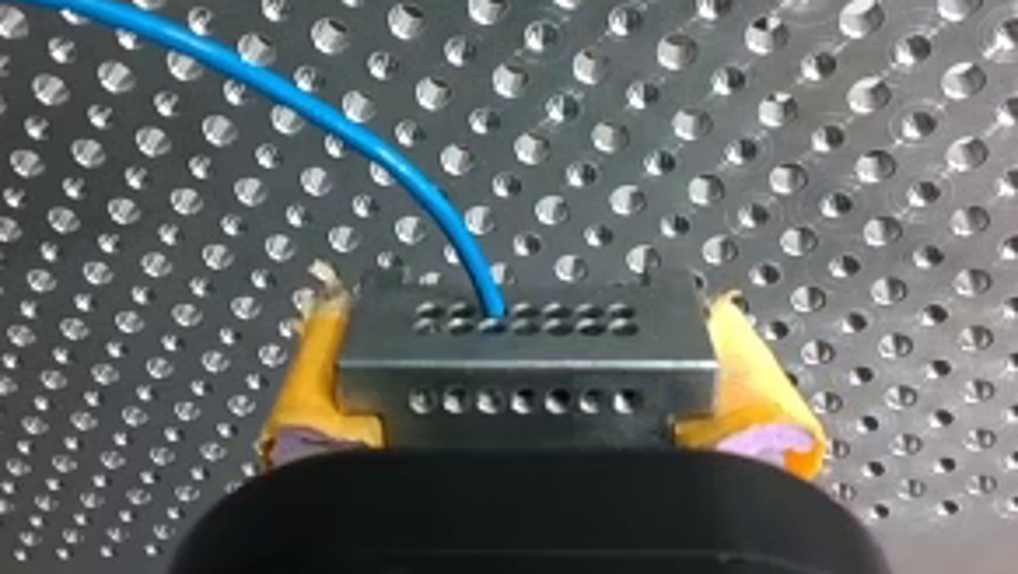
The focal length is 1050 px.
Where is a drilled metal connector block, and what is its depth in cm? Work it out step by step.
Location: (578, 372)
Edge pixels: (340, 363), (711, 359)
Apparent span = sqrt((711 - 340)^2 + (363 - 359)^2) = 371 px
Physical span ≈ 4.0 cm
Depth = focal length * physical span / apparent span = 1050 * 4.0 / 371 = 11.3 cm
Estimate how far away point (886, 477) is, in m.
0.318
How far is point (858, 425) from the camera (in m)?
0.307
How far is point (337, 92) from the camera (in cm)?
26.3
